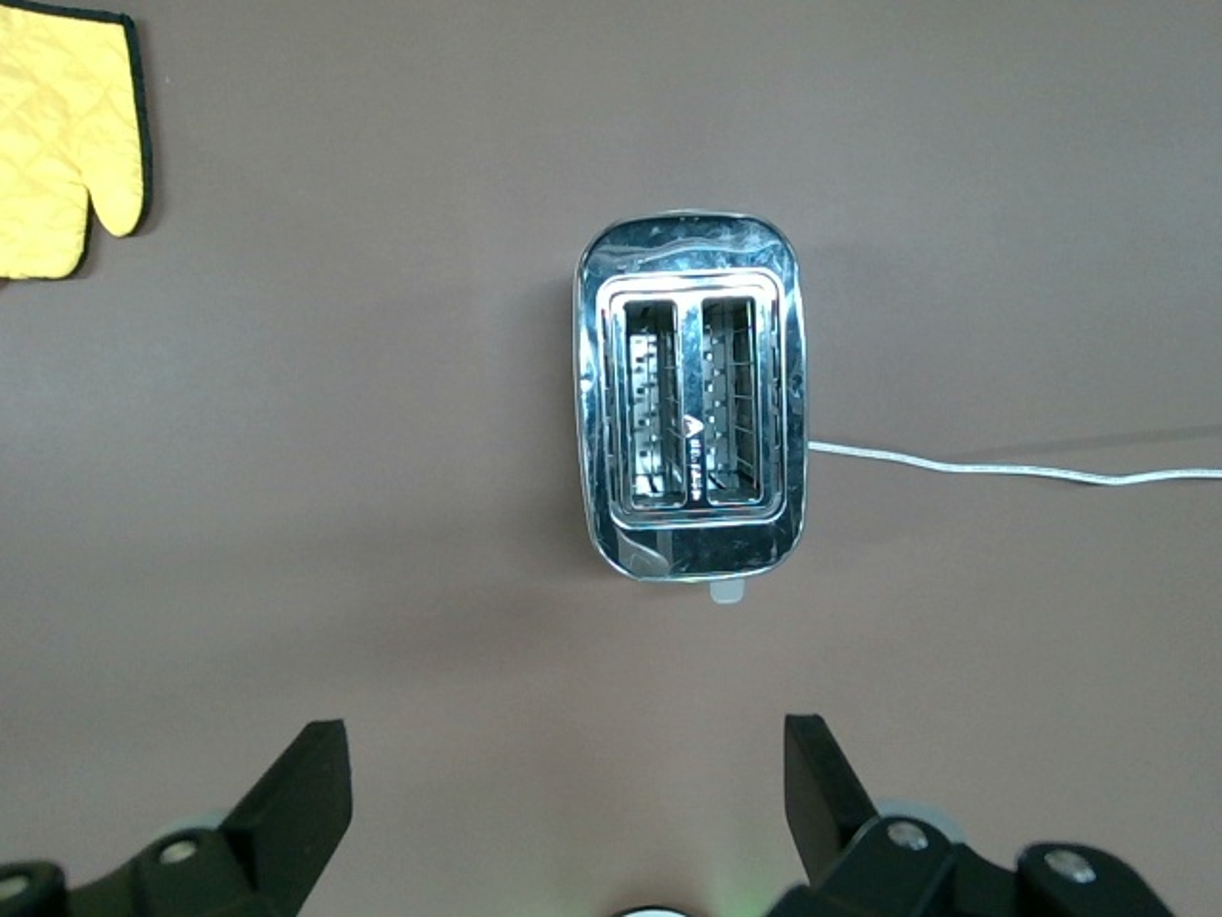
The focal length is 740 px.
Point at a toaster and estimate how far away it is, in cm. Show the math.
Location: (690, 339)
Edge pixels: (690, 211), (690, 581)
Size in pixels = 581 - 211 = 370 px
True size ~ 25.0 cm
Depth = focal length * true size / size in pixels = 740 * 25.0 / 370 = 50.0 cm
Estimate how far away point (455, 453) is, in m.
0.68
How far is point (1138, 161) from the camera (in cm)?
66.1
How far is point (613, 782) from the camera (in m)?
0.72
